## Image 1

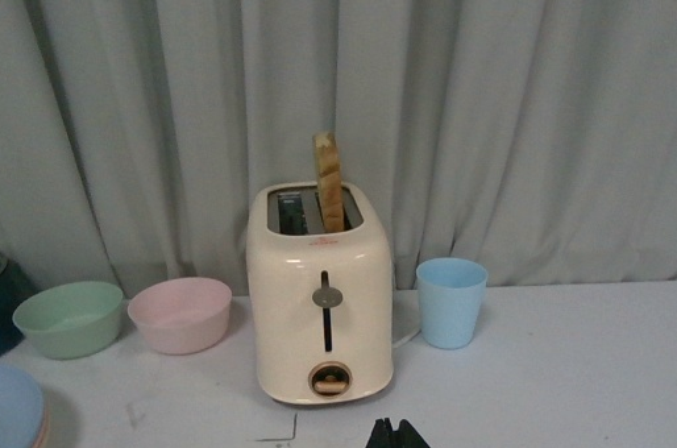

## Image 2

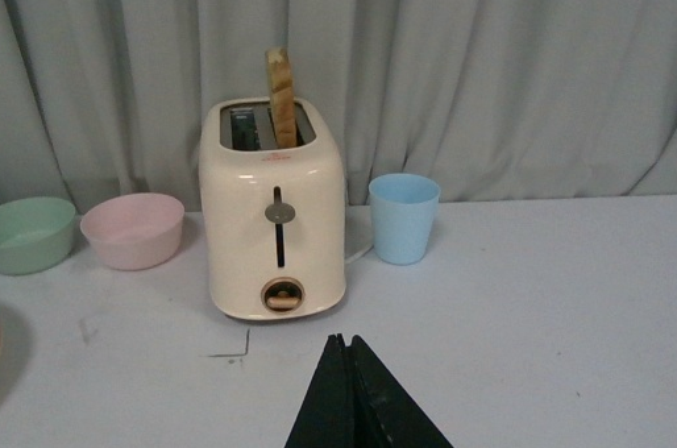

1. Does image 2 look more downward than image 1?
yes
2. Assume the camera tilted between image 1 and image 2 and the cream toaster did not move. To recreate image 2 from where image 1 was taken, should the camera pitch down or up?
down
